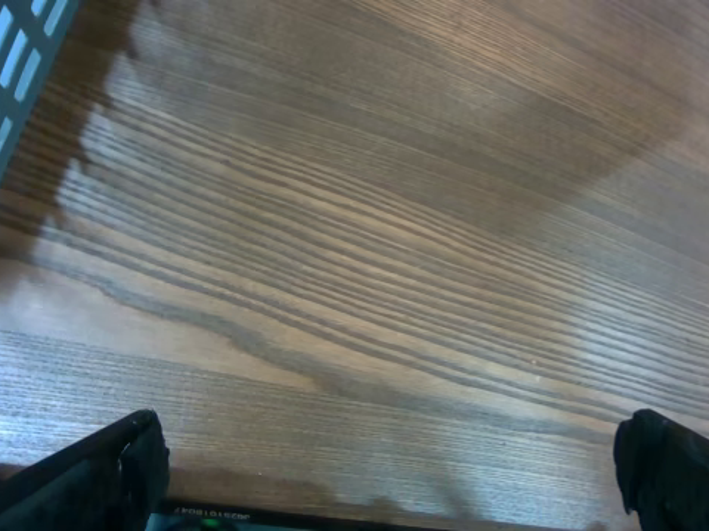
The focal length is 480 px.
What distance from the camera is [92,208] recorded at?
30.3 centimetres

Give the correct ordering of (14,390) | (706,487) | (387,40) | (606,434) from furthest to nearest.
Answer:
(606,434) > (387,40) > (14,390) > (706,487)

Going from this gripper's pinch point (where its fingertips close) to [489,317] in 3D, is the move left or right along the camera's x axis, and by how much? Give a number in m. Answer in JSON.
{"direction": "right", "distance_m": 0.097}

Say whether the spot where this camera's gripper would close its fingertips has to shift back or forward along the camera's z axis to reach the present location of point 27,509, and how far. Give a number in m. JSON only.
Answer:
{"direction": "back", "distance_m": 0.029}

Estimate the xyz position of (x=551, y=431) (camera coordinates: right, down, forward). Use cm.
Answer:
(16.1, 13.6, 37.7)

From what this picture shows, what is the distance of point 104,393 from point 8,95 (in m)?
0.172

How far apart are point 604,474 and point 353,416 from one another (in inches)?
9.08

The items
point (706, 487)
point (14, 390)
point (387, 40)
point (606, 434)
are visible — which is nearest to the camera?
point (706, 487)

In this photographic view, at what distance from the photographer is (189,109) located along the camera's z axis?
31.5cm

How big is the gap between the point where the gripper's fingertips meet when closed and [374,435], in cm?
26.4

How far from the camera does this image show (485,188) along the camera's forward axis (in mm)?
364

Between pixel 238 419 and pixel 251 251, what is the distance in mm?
111

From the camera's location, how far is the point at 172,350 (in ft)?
1.028

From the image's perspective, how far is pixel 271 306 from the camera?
1.073 feet

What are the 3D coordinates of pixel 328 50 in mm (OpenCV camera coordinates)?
(-17, -149, 336)

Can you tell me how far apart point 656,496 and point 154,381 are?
29.3cm

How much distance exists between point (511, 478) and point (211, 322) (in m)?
0.258

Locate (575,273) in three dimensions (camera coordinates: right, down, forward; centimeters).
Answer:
(18.3, 0.7, 38.2)

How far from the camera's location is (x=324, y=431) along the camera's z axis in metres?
0.335

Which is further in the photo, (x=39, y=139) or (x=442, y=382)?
(x=442, y=382)

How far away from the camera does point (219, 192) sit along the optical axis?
0.319 meters

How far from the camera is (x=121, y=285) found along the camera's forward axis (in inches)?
12.07

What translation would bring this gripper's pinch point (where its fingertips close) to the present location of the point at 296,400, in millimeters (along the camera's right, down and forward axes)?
(-47, 58, 236)

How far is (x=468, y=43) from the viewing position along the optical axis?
36.1cm

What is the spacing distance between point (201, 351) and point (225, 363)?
0.055 feet

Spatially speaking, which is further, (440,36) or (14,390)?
(440,36)
